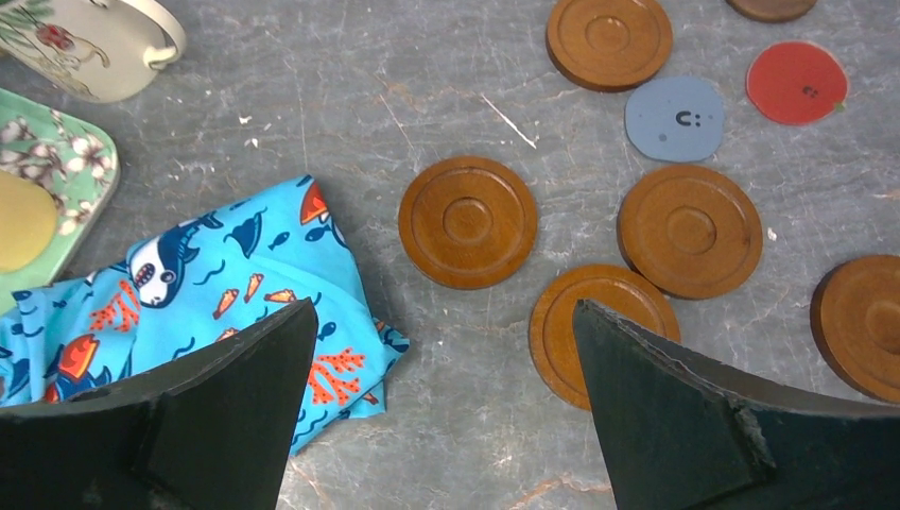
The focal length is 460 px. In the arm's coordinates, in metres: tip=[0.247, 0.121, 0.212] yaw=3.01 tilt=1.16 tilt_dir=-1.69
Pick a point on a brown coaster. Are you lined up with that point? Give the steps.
Brown coaster: at (467, 206)
Going straight down, the gripper lands at: (455, 353)
Offset right in the image ≈ 0.010 m
Offset up in the image ≈ 0.114 m
Image right, in the arm's axes = (cos(yaw), sin(yaw)) = (cos(3.01), sin(3.01)) = (-0.991, 0.131)
Image up, in the arm's axes = (-sin(yaw), cos(yaw)) = (-0.131, -0.991)
Move = offset right × image right + offset up × image up = 0.010 × (-0.991, 0.131) + 0.114 × (-0.131, -0.991) = (-0.025, -0.112) m
Goal = tip + move = (0.247, 0.121) + (-0.025, -0.112) = (0.222, 0.009) m
Length of the move = √((-0.025)² + (-0.112)²) = 0.115 m
Lined up (within 0.02 m)? 0.115 ≥ 0.02, so no
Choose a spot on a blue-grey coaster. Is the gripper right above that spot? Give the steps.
Blue-grey coaster: at (673, 106)
Going straight down, the gripper lands at: (455, 353)
Offset right in the image ≈ 0.188 m
Offset up in the image ≈ 0.205 m
Image right, in the arm's axes = (cos(yaw), sin(yaw)) = (cos(3.01), sin(3.01)) = (-0.991, 0.131)
Image up, in the arm's axes = (-sin(yaw), cos(yaw)) = (-0.131, -0.991)
Move = offset right × image right + offset up × image up = 0.188 × (-0.991, 0.131) + 0.205 × (-0.131, -0.991) = (-0.213, -0.179) m
Goal = tip + move = (0.247, 0.121) + (-0.213, -0.179) = (0.034, -0.058) m
Length of the move = √((-0.213)² + (-0.179)²) = 0.278 m
Lined up (within 0.02 m)? 0.278 ≥ 0.02, so no
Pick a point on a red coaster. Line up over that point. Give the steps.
Red coaster: at (798, 85)
Going straight down, the gripper lands at: (455, 353)
Offset right in the image ≈ 0.298 m
Offset up in the image ≈ 0.225 m
Image right, in the arm's axes = (cos(yaw), sin(yaw)) = (cos(3.01), sin(3.01)) = (-0.991, 0.131)
Image up, in the arm's axes = (-sin(yaw), cos(yaw)) = (-0.131, -0.991)
Move = offset right × image right + offset up × image up = 0.298 × (-0.991, 0.131) + 0.225 × (-0.131, -0.991) = (-0.325, -0.184) m
Goal = tip + move = (0.247, 0.121) + (-0.325, -0.184) = (-0.078, -0.063) m
Length of the move = √((-0.325)² + (-0.184)²) = 0.373 m
Lined up before moving (within 0.02 m)? 0.373 ≥ 0.02, so no
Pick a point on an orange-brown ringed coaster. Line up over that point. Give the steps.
Orange-brown ringed coaster: at (689, 218)
Going straight down, the gripper lands at: (455, 353)
Offset right in the image ≈ 0.185 m
Offset up in the image ≈ 0.103 m
Image right, in the arm's axes = (cos(yaw), sin(yaw)) = (cos(3.01), sin(3.01)) = (-0.991, 0.131)
Image up, in the arm's axes = (-sin(yaw), cos(yaw)) = (-0.131, -0.991)
Move = offset right × image right + offset up × image up = 0.185 × (-0.991, 0.131) + 0.103 × (-0.131, -0.991) = (-0.197, -0.078) m
Goal = tip + move = (0.247, 0.121) + (-0.197, -0.078) = (0.050, 0.043) m
Length of the move = √((-0.197)² + (-0.078)²) = 0.212 m
Lined up before moving (within 0.02 m)? 0.212 ≥ 0.02, so no
